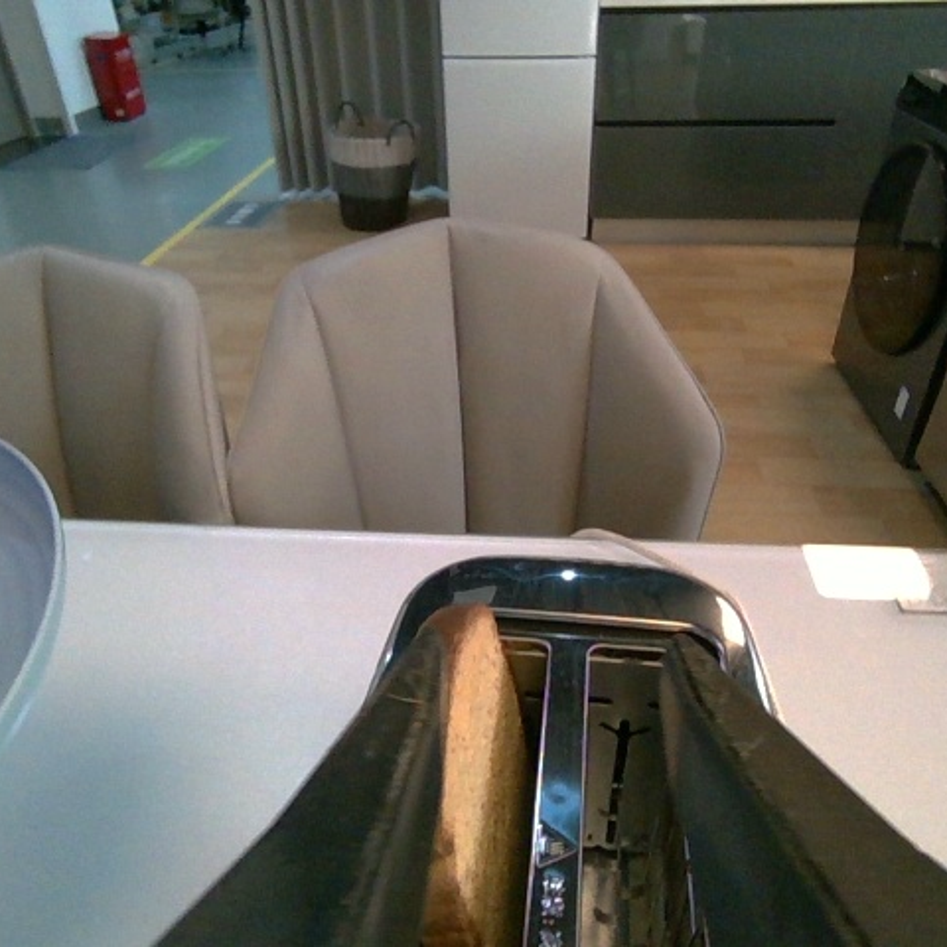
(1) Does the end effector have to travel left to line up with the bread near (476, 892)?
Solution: Yes
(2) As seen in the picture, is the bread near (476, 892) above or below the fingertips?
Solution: Below
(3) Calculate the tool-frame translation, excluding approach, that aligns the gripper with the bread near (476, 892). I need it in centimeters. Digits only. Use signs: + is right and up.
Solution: -1.2, -15.6
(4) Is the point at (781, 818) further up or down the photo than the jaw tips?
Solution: Down
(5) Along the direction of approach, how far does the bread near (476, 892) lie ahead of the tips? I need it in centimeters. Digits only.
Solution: 6.7
